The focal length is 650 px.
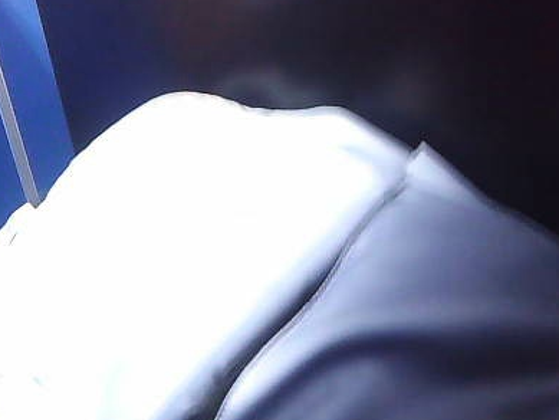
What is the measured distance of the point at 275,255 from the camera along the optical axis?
0.405 meters

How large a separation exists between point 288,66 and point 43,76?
1.452 feet

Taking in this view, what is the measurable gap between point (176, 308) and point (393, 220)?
143 mm

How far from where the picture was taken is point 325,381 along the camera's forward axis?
1.144 feet

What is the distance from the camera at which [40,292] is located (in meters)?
0.448

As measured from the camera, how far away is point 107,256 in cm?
43.5

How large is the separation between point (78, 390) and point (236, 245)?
13.4cm

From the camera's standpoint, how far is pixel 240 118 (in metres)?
0.498

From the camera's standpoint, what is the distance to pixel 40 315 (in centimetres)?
43.7

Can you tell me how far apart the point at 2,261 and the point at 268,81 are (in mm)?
258

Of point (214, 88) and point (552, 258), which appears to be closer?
point (552, 258)

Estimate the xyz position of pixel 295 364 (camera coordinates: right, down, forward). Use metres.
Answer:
(0.009, 0.083, 0.347)

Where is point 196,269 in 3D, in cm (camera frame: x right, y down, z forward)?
(-5.2, 3.7, 40.6)

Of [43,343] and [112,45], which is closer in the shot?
[43,343]

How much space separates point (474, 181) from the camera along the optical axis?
49.3 cm

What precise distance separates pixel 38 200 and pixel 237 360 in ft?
2.123

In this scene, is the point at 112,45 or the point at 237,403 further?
the point at 112,45

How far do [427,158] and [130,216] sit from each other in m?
0.207

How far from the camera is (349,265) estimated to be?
1.284 ft

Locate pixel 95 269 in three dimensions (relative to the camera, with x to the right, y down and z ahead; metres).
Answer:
(-0.125, 0.040, 0.433)

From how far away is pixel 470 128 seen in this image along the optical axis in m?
0.481
